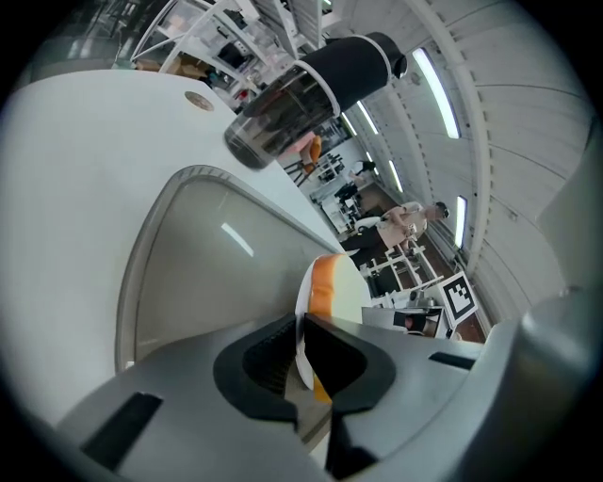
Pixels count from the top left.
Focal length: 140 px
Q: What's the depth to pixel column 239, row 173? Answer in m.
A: 0.157 m.
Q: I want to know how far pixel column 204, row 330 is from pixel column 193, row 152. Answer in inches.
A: 6.1 in.
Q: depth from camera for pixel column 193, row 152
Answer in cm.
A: 10.7 cm.
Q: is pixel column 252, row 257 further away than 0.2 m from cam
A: No.
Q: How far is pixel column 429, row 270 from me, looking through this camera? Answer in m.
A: 2.777 m.
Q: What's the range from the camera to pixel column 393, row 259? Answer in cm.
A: 357.2 cm.
